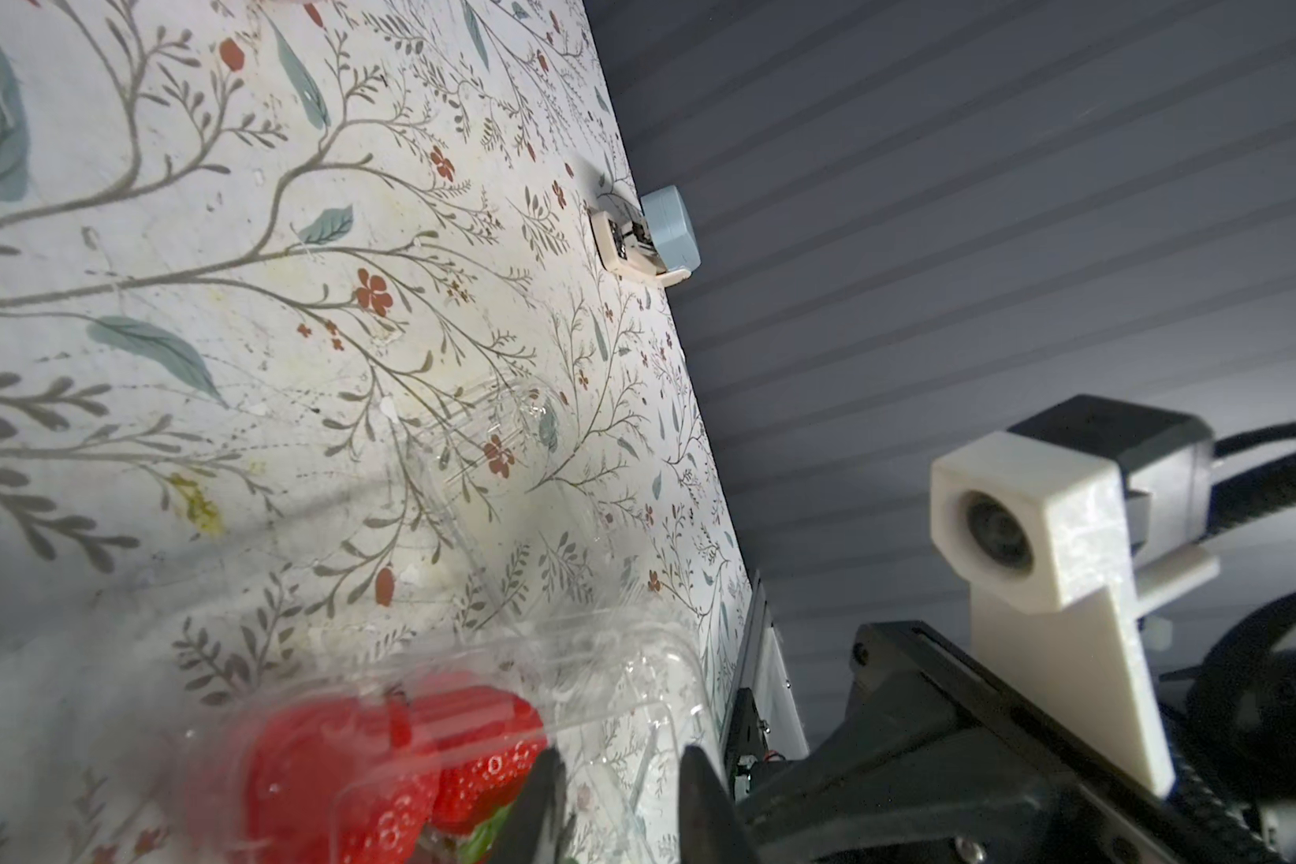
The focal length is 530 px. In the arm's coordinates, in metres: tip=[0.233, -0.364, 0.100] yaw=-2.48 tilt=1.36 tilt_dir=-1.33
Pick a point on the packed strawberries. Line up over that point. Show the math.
Packed strawberries: pixel (384, 787)
Going straight down, the gripper lands at: (429, 792)
Error right in the picture ≈ -0.011 m
Error up in the picture ≈ -0.001 m
Picture right, in the arm's axes = (cos(yaw), sin(yaw)) = (cos(-2.48), sin(-2.48)) = (-0.789, -0.614)
Picture up, in the arm's axes = (-sin(yaw), cos(yaw)) = (0.614, -0.789)
Move = error right · picture right + error up · picture up = -0.011 · (-0.789, -0.614) + (-0.001) · (0.614, -0.789) = (0.008, 0.008) m
Target = tip + move = (0.233, -0.364) + (0.008, 0.008) = (0.241, -0.356) m
Distance to move = √(0.008² + 0.008²) = 0.011 m
Lined up already (within 0.02 m)? 0.011 < 0.02, so yes
